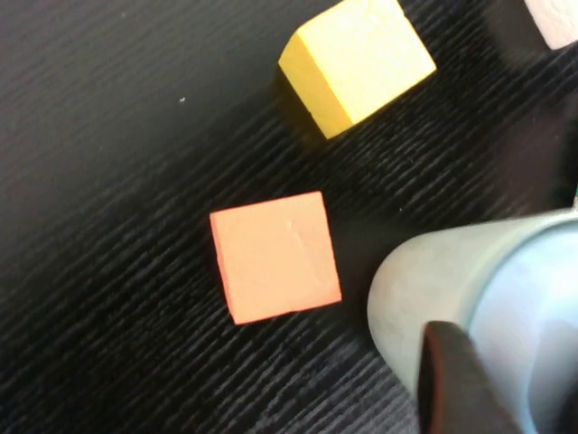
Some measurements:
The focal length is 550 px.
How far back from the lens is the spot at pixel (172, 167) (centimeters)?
21.4
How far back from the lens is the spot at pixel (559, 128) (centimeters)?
25.0
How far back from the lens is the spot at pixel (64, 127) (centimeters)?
20.8
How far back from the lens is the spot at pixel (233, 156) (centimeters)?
21.8
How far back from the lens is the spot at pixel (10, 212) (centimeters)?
20.5
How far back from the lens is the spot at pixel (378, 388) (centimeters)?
22.5
